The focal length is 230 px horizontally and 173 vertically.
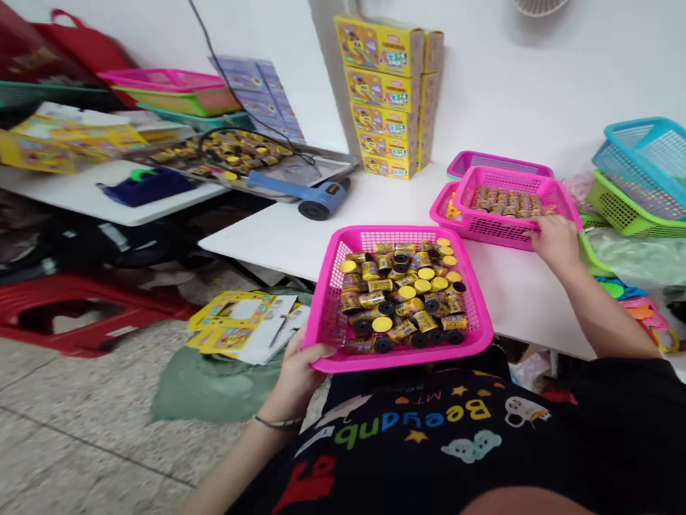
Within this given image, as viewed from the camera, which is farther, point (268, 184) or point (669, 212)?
point (268, 184)

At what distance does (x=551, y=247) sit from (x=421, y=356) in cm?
30.3

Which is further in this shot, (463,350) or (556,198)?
(556,198)

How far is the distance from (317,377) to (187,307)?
131.0cm

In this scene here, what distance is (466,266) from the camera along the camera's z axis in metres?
0.388

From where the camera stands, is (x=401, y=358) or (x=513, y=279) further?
(x=513, y=279)

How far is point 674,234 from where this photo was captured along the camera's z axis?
0.251 meters

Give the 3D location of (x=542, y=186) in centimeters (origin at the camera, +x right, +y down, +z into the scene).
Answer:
(51.9, -26.9, 47.2)

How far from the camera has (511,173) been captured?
1.767ft

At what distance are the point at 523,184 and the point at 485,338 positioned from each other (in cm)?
59.0

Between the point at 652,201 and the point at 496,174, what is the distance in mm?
392

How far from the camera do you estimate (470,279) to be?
0.369 meters

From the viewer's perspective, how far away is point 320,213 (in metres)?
0.685

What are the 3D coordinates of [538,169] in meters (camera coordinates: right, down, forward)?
(0.639, -0.418, 0.601)

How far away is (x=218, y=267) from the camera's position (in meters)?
1.721

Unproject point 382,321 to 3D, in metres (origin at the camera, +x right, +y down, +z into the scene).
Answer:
(0.062, 0.141, 0.389)

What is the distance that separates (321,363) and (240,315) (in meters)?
0.808

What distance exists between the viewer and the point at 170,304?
5.005 feet

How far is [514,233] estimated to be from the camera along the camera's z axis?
1.221ft

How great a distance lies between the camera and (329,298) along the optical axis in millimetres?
418

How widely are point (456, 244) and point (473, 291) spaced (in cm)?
14.8
